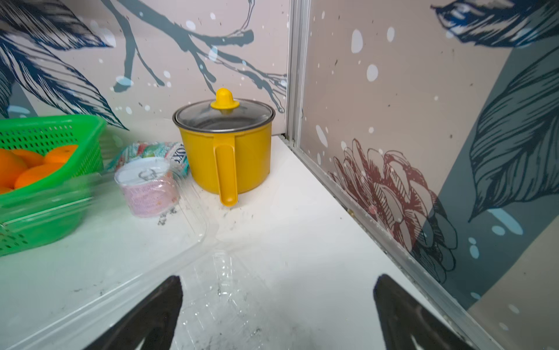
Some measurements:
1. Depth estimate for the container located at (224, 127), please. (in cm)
About 28.9 cm.
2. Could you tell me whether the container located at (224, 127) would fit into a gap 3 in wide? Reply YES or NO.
NO.
